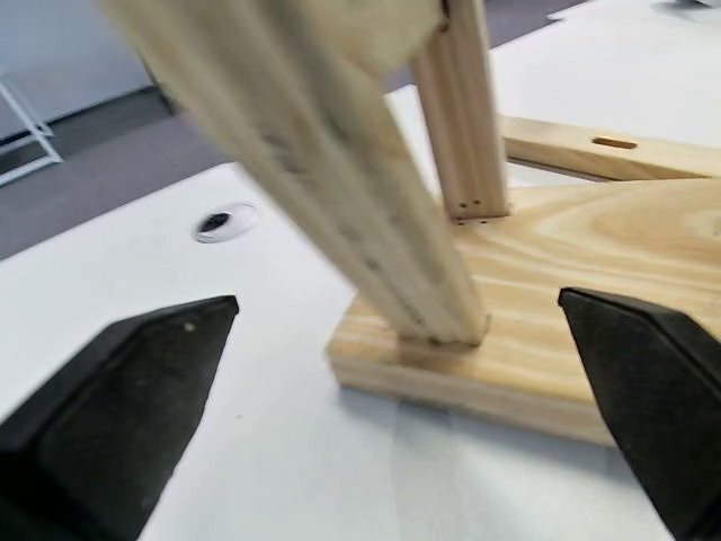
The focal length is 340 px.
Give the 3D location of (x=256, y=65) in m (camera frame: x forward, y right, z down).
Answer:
(0.075, -0.025, -0.049)

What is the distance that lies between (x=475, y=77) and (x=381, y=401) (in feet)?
0.57

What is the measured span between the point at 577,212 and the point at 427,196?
150mm

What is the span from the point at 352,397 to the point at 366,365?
1.13 inches

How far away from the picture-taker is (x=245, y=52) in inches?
2.91

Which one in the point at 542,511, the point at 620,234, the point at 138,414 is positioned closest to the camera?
the point at 138,414

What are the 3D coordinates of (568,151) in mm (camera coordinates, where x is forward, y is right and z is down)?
(277, 161, -112)

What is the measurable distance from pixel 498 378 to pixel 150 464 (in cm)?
12.6

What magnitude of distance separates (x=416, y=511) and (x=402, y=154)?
13.8 cm

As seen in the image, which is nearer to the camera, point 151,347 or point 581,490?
point 151,347

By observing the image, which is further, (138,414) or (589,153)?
(589,153)

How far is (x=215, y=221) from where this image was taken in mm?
326

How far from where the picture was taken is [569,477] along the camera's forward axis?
0.14 meters

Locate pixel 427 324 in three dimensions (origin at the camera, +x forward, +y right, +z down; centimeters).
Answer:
(14.9, 2.6, 1.5)

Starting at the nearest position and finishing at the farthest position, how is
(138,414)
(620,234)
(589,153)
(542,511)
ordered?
(138,414), (542,511), (620,234), (589,153)

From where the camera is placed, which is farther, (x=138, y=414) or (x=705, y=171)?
(x=705, y=171)

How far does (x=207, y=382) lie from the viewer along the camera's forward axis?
83 millimetres

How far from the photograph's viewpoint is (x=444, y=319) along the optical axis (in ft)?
0.48

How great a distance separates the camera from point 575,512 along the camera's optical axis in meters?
0.13

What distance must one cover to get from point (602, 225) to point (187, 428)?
22.3cm

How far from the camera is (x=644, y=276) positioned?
0.546 feet

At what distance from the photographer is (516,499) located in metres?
0.14

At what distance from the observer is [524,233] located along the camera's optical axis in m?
0.21
